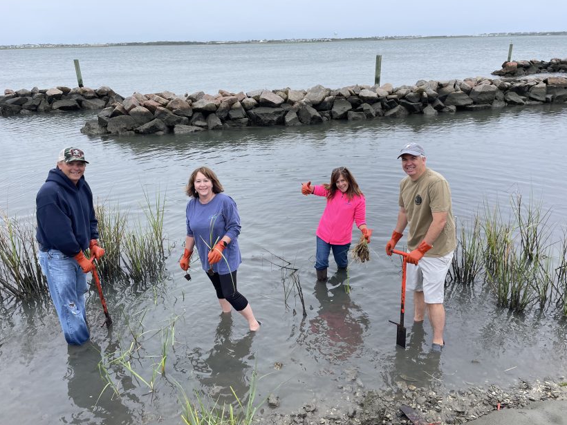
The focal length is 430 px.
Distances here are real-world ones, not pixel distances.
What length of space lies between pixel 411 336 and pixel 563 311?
1.88 meters

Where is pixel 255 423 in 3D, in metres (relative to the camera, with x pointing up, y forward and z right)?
(-1.91, 3.90, -0.25)

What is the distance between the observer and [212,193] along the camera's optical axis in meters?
4.76

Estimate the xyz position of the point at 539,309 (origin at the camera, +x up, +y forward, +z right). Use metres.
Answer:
(-1.20, 5.40, 3.19)

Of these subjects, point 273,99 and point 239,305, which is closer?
point 239,305

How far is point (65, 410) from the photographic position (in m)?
4.16

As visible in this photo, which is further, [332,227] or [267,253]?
[267,253]

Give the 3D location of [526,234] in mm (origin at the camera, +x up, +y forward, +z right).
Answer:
(-321, 6283, 3518)

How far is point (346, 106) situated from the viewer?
760 inches

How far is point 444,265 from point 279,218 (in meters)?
4.70

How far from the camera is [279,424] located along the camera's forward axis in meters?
3.88

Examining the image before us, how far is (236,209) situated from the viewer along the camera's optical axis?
488 centimetres

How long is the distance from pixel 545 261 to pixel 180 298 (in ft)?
17.3

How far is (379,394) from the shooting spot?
13.7 feet

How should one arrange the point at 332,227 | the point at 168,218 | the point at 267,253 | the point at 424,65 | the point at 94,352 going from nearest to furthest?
the point at 94,352
the point at 332,227
the point at 267,253
the point at 168,218
the point at 424,65

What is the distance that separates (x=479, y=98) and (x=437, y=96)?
7.17ft

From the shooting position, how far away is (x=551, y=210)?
8.32m

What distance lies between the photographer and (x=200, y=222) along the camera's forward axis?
4747mm

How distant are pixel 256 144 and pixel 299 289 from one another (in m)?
10.6

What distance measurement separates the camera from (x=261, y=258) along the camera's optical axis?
724cm

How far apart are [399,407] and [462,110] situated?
1935cm

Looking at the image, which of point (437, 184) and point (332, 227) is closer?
point (437, 184)

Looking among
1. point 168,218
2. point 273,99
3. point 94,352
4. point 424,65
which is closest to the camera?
point 94,352
